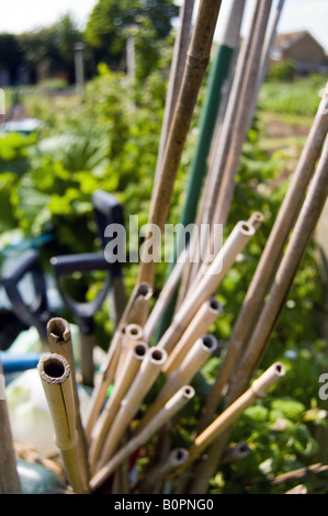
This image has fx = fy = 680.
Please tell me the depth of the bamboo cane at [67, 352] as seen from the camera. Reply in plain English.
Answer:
Relative to the camera, the bamboo cane at [67, 352] sits at a depth of 52.8 cm.
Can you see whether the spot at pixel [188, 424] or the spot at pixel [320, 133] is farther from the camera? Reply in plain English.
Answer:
Comparing the spot at pixel [320, 133] and the spot at pixel [188, 424], the more distant object is the spot at pixel [188, 424].
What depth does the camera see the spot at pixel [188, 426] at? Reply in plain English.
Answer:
The estimated depth of the spot at pixel [188, 426] from the camera is 72.7 cm.
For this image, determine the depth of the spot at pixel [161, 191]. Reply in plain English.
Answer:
In this image, the depth of the spot at pixel [161, 191] is roughly 61.7 cm.
